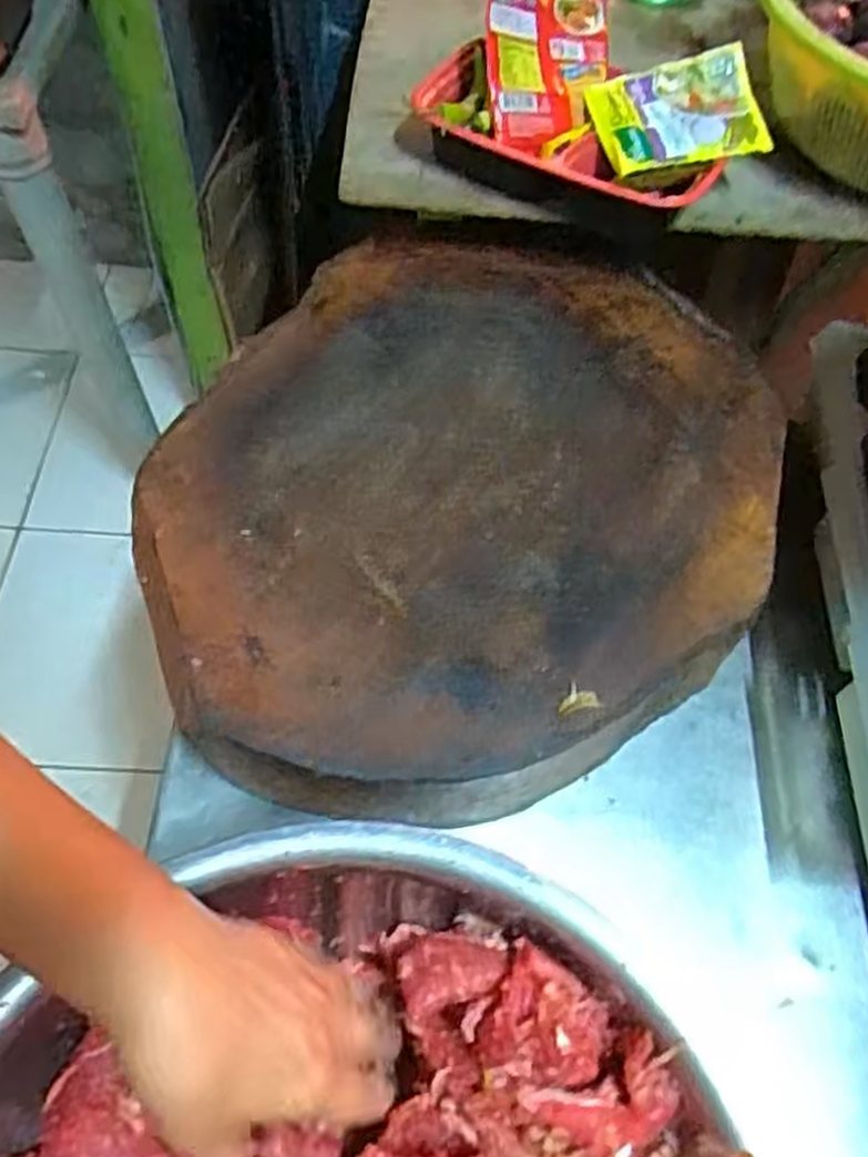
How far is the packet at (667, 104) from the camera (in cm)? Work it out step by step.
Opposite edges: (599, 143), (755, 97)
Actual size ~ 11.5 cm
Apparent size = sqrt((755 - 599)**2 + (143 - 97)**2) = 163 px
Focal length ~ 890 px
Distance = focal length * actual size / apparent size = 890 * 11.5 / 163 = 62.8 cm
